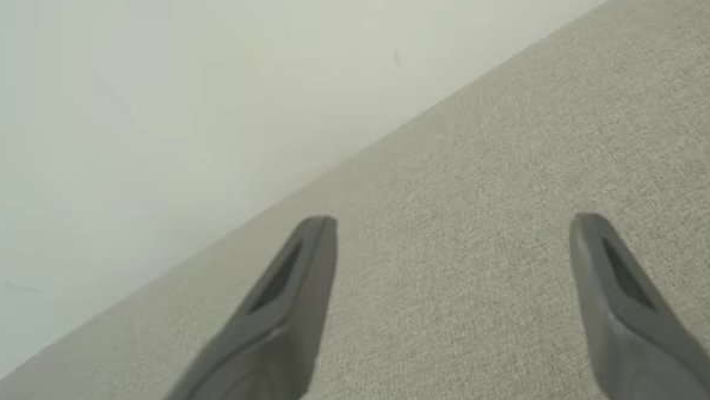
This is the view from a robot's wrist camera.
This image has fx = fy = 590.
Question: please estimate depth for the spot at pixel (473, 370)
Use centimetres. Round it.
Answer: 22 cm

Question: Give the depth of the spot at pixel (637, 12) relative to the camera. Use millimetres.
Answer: 324 mm

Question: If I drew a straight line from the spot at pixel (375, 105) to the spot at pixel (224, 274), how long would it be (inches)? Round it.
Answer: 9 in

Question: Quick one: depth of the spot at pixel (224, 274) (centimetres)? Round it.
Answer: 43 cm

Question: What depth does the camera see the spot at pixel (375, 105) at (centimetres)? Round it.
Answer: 59 cm

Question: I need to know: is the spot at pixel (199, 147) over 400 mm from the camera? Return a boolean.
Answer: true

